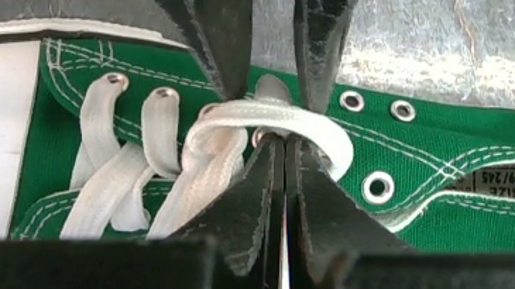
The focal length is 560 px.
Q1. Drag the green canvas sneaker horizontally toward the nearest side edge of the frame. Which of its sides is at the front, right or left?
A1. left

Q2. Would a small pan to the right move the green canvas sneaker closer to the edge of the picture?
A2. yes

